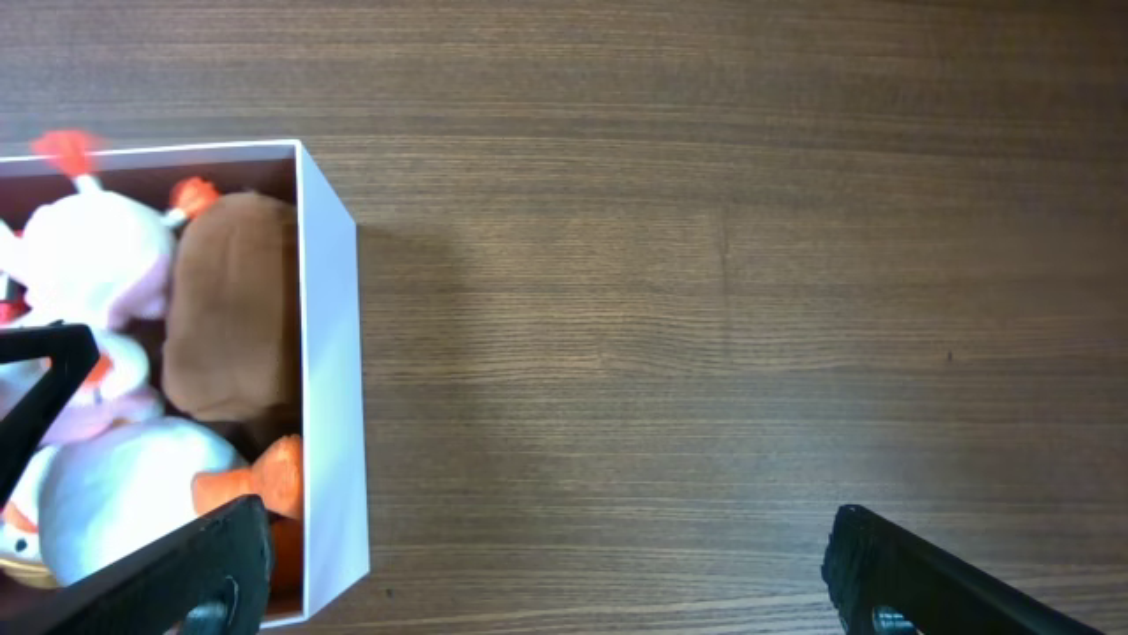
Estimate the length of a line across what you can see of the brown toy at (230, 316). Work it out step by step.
Actual size ≈ 9.7 cm
Opposite edges: (230, 194), (230, 420)
Apparent size = 420 - 194 = 226 px
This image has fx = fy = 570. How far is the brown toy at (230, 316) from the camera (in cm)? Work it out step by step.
Depth = focal length · actual size / apparent size = 570 · 9.7 / 226 = 24.5 cm
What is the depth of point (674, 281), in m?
0.337
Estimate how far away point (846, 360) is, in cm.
33.3
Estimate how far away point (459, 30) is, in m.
0.368
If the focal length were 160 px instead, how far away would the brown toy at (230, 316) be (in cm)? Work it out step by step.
Depth = focal length · actual size / apparent size = 160 · 9.7 / 226 = 6.9 cm
